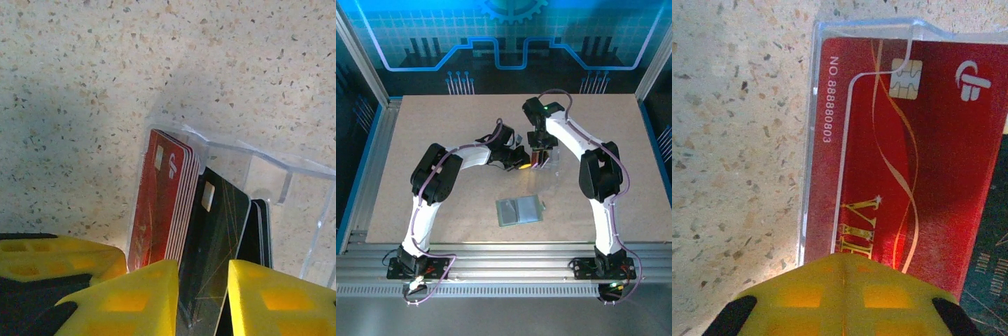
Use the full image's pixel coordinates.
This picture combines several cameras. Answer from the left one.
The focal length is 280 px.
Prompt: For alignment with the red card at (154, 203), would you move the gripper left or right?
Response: Left.

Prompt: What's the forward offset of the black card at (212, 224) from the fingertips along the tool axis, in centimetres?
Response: 1.7 centimetres.

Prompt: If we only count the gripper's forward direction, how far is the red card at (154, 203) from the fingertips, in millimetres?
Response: 42 millimetres.

